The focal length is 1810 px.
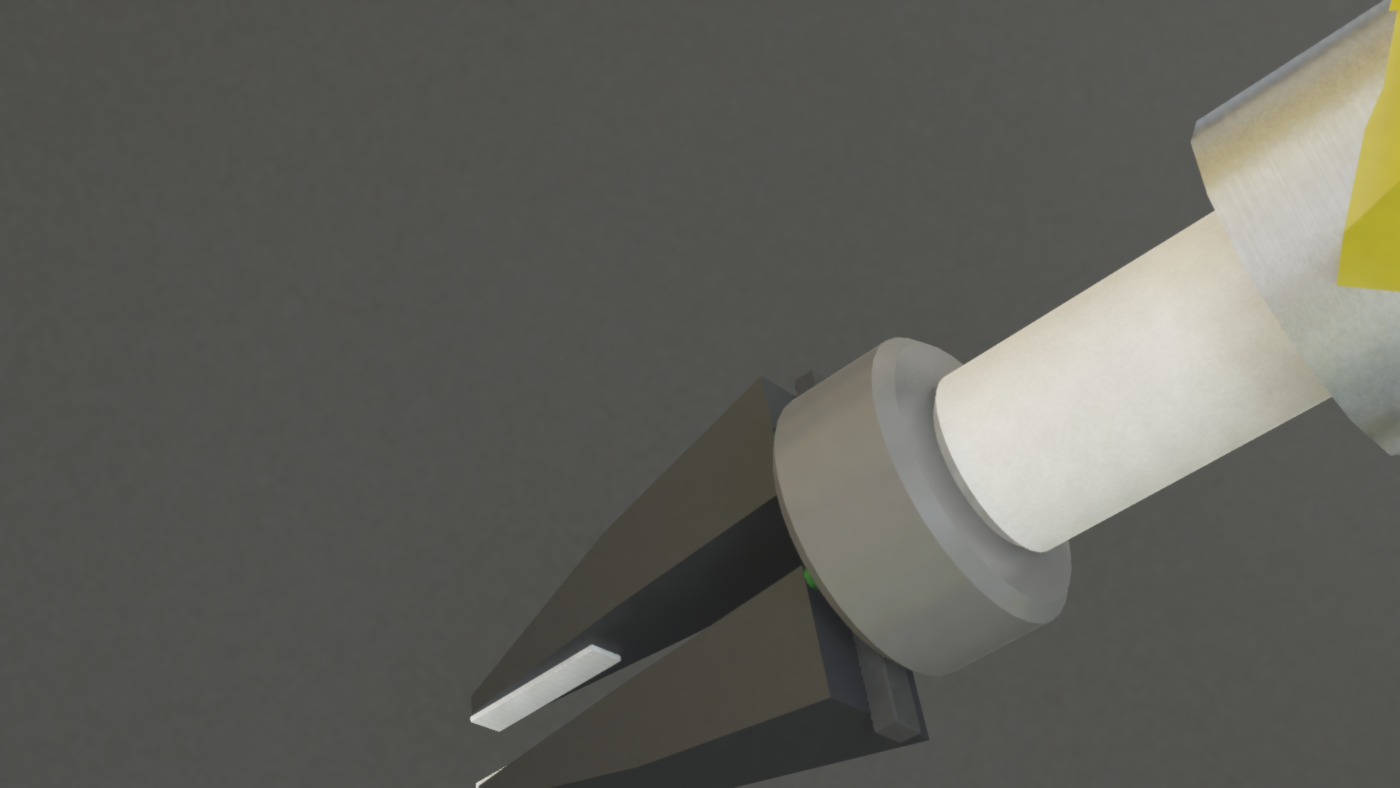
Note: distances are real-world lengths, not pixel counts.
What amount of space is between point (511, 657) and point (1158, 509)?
270 millimetres

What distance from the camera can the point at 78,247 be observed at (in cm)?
67.0

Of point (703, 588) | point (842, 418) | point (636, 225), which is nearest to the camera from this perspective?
point (842, 418)

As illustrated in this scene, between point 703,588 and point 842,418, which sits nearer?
point 842,418

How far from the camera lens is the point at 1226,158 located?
315mm

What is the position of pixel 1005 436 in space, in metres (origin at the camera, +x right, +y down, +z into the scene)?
(0.058, 0.008, 0.345)

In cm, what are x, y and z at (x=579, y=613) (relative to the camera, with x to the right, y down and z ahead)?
(-2.8, 5.1, 41.9)

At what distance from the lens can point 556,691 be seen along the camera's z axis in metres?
0.433

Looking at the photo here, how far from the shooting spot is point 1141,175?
0.681 m

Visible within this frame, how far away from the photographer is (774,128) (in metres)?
0.694

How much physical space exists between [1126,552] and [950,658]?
10.28 inches

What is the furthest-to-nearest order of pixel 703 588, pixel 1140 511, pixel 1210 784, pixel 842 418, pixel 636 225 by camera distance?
pixel 636 225
pixel 1140 511
pixel 1210 784
pixel 703 588
pixel 842 418

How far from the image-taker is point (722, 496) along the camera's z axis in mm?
395

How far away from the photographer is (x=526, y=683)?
431 millimetres

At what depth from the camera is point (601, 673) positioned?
43.3cm

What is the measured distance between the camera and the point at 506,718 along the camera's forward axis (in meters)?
0.440

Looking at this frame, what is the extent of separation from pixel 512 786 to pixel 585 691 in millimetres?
167

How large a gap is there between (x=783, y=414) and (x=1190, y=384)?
85 millimetres

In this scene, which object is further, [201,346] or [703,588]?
[201,346]

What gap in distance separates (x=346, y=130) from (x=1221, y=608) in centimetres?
36.6

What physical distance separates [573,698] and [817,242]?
19.5 cm

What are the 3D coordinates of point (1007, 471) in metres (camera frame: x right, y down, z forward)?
(0.059, 0.015, 0.346)
